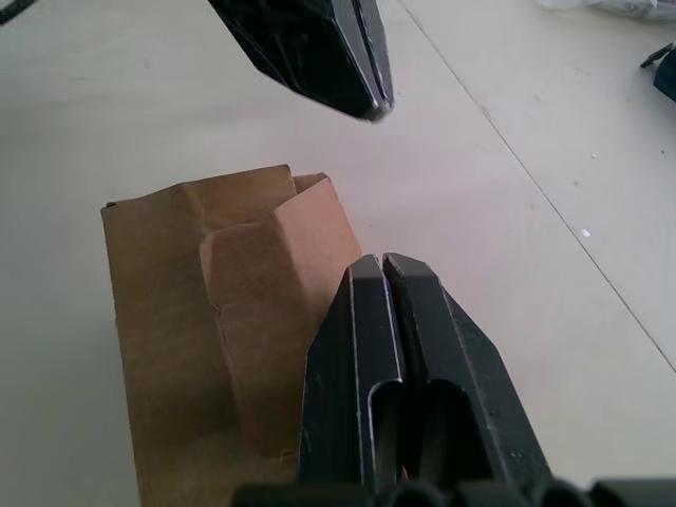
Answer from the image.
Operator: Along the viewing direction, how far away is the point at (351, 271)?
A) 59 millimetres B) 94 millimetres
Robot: B) 94 millimetres
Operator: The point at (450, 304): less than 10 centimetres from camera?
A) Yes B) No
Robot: A) Yes
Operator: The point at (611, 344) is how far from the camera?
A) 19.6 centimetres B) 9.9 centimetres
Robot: A) 19.6 centimetres
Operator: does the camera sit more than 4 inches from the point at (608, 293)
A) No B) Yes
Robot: B) Yes
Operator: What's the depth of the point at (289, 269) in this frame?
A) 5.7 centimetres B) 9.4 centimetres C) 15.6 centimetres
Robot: B) 9.4 centimetres
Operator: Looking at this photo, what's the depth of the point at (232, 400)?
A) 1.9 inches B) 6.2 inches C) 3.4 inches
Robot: C) 3.4 inches
